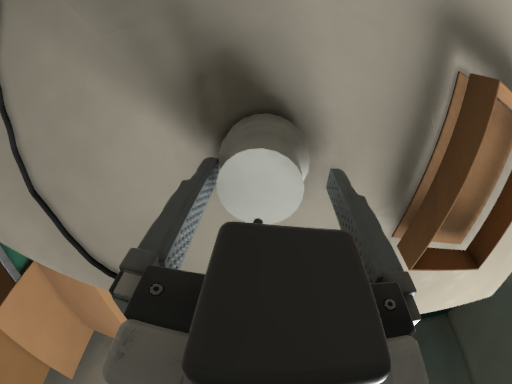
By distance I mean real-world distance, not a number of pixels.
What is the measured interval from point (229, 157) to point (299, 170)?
0.040 m

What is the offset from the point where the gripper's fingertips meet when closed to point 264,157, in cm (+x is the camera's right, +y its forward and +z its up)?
(-0.9, -4.4, 0.5)

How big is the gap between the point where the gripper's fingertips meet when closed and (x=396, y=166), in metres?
0.111

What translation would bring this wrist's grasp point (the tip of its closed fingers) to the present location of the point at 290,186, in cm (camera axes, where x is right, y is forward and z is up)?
(0.7, -3.6, -1.1)

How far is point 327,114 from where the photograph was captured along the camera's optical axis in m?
0.161

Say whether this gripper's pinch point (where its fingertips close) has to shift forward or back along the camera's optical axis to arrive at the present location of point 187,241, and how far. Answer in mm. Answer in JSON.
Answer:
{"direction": "back", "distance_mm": 62}

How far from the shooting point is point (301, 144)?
154 millimetres

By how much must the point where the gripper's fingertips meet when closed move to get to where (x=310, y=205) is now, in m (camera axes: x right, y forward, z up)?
(0.036, 0.036, -0.026)

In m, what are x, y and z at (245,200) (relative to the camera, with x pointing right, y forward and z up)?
(-0.006, 0.139, -0.005)

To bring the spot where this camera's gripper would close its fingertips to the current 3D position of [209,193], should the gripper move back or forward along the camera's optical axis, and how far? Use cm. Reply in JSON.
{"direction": "back", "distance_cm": 2.3}

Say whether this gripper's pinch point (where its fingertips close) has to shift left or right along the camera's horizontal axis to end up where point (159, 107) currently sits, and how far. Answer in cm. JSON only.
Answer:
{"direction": "left", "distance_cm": 9.1}

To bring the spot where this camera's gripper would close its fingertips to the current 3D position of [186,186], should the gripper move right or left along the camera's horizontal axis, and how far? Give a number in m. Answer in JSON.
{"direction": "left", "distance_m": 0.052}

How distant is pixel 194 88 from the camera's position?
157 mm

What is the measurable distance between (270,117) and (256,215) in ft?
0.223

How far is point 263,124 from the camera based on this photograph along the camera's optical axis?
14.8 centimetres

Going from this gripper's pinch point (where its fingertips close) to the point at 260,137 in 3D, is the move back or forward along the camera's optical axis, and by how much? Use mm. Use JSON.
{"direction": "back", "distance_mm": 29}

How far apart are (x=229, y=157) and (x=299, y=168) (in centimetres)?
4.1

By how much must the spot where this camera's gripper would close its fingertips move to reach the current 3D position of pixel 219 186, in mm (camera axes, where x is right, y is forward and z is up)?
(-35, -32, -11)

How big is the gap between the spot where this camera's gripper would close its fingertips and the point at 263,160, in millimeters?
44

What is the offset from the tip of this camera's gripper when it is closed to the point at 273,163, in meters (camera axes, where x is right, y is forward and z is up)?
(-0.004, -0.042, 0.001)
